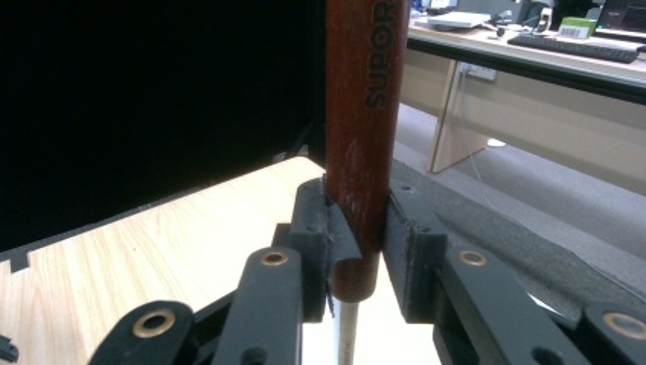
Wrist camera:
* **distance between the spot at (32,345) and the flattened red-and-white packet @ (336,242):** no flattened red-and-white packet in this image
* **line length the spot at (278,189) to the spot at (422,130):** 187.7 cm
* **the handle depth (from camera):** 7.9 cm
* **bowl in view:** false
